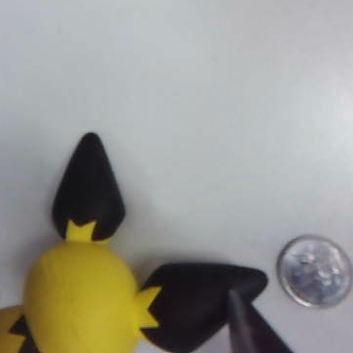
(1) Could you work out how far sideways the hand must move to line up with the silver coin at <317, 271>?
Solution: 5.5 centimeters to the right.
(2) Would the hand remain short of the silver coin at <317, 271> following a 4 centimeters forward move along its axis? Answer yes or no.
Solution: No.
